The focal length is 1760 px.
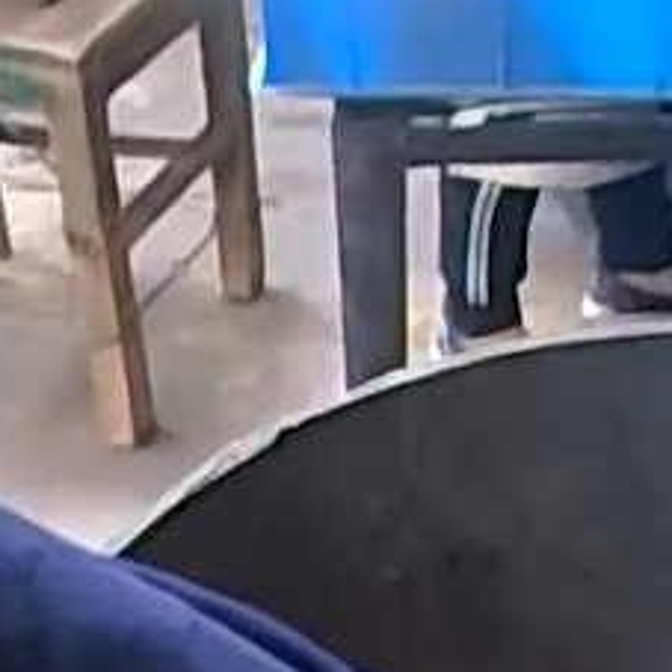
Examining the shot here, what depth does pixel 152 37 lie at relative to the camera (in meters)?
1.962

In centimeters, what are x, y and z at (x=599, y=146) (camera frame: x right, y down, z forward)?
(17.3, -12.4, 116.0)

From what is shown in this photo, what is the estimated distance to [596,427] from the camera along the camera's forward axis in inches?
18.19

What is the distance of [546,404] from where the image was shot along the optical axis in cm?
45.5

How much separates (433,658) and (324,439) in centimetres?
9.2

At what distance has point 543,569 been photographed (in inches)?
19.13

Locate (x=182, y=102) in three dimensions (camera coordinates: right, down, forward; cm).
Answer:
(-24.4, -37.0, 285.0)

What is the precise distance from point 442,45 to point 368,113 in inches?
2.89

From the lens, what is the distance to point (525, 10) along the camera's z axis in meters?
1.150

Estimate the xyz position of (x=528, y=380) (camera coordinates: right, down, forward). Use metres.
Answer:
(0.049, 0.011, 0.450)

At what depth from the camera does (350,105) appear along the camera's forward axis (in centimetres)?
113.5

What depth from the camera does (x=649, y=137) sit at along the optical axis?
3.788 feet

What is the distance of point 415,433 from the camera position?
452 mm

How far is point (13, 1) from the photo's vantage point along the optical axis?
1.918m
